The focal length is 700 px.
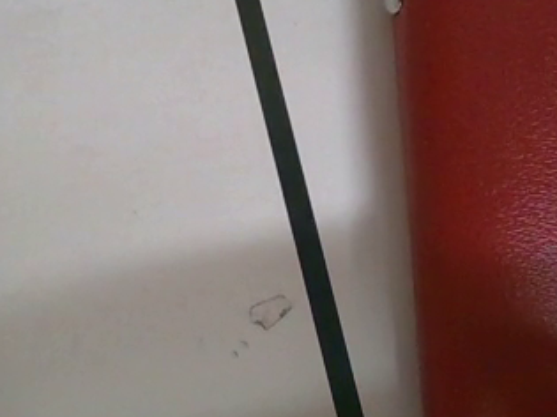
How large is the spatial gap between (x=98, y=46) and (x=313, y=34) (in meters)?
0.034

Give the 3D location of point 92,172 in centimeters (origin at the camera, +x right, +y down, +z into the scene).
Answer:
(-2.8, -0.5, 10.2)

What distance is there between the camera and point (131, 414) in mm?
99

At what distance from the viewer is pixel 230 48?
109 millimetres

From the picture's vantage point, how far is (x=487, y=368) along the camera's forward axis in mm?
98

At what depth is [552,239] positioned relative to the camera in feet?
0.321

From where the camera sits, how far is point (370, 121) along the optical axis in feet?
0.368

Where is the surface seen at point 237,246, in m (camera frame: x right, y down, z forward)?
(-0.006, 0.006, 0.105)

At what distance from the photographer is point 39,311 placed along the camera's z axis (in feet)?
0.320

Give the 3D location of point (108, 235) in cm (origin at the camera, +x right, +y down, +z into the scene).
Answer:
(-2.5, 0.4, 10.1)

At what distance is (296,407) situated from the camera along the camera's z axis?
10.4 centimetres

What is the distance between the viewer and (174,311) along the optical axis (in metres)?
0.102

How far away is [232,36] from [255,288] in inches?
1.56

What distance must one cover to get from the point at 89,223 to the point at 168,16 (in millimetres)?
35

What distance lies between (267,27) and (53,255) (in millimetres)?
48

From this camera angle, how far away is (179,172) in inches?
4.12

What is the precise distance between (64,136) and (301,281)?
4.2 cm
